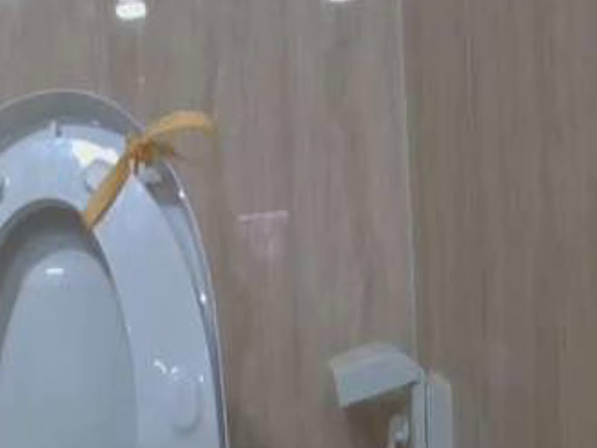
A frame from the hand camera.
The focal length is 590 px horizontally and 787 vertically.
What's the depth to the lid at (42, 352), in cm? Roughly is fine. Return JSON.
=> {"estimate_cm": 64}
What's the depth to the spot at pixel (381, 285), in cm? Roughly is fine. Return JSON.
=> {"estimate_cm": 100}
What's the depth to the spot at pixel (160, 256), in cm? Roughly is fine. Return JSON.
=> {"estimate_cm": 62}
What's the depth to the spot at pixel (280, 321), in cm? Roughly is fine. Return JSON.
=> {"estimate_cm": 97}
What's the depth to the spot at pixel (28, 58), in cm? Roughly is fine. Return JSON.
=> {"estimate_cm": 93}
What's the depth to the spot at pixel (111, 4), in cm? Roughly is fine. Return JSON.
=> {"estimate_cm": 95}
